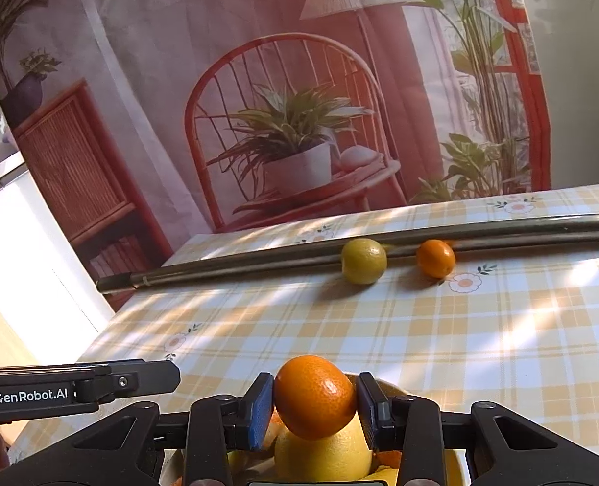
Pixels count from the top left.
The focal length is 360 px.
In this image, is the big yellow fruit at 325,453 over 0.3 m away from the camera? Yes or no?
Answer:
no
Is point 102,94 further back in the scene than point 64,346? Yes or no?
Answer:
no
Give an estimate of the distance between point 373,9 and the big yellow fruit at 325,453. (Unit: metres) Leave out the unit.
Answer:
0.793
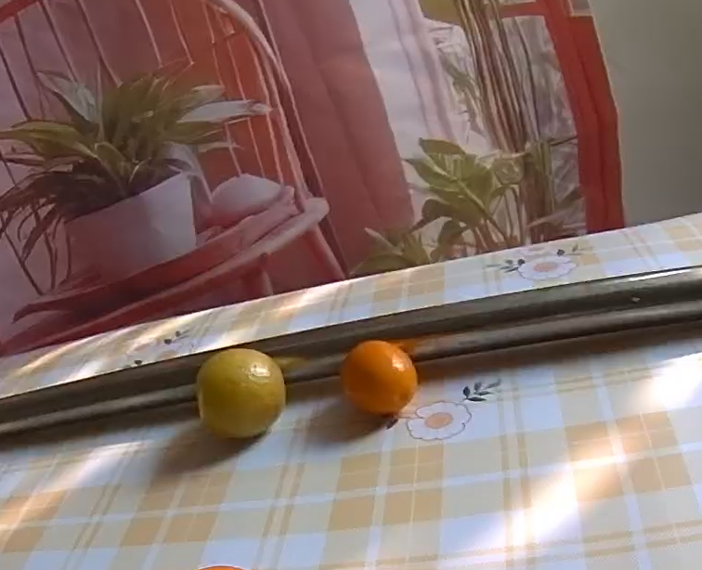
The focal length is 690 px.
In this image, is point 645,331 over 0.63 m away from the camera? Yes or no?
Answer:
no
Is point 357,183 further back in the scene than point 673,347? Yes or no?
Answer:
yes
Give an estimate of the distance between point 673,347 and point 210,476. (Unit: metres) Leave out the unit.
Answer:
0.250
